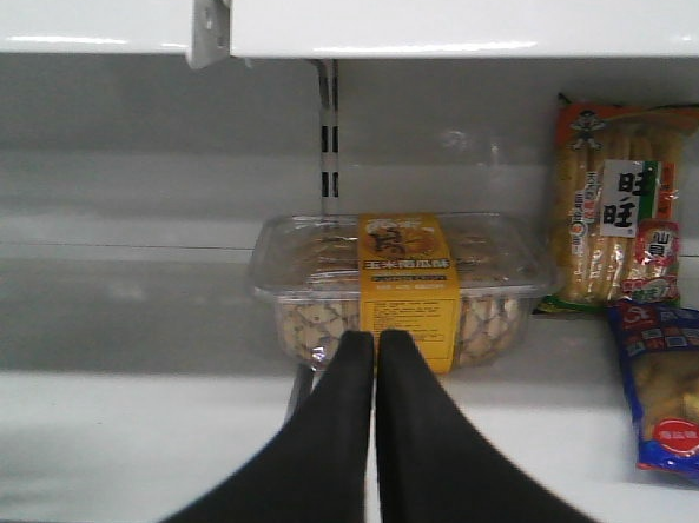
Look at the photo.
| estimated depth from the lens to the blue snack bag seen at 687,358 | 43.7 centimetres |
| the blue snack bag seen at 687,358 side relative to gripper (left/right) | right |
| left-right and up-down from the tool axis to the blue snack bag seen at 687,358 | 23.4 centimetres right; 17.6 centimetres down |
